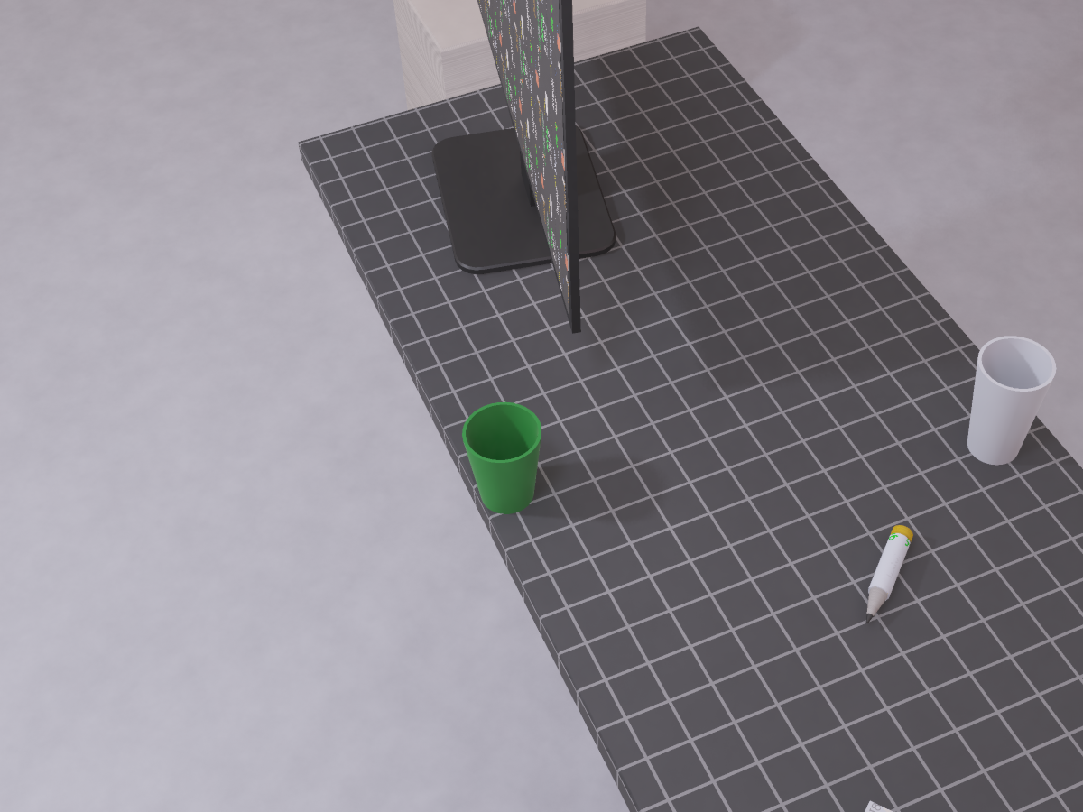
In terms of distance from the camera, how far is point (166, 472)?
7.355 ft

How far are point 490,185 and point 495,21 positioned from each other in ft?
0.583

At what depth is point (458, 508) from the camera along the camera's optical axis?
217.6cm

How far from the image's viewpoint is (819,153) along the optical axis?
266.9 centimetres

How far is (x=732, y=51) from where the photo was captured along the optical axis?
287.8cm

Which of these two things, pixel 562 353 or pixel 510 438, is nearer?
pixel 510 438

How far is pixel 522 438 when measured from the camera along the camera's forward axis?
1334 mm

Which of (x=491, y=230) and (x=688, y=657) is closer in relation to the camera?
(x=688, y=657)

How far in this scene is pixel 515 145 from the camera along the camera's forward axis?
5.474 feet

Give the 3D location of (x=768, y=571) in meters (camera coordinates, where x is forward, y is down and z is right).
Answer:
(1.291, 0.142, 0.195)

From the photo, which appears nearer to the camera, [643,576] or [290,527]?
[643,576]

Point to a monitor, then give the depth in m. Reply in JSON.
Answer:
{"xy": [546, 140], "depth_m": 1.301}

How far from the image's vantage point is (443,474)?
7.282 ft

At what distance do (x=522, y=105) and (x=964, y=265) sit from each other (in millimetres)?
1260

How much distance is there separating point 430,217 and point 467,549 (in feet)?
2.155

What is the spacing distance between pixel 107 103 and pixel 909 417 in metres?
1.945

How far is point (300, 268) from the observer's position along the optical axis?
2.524m

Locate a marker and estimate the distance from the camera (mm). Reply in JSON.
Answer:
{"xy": [888, 568], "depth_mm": 1267}

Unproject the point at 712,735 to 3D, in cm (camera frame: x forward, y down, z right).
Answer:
(119.0, 26.1, 13.5)
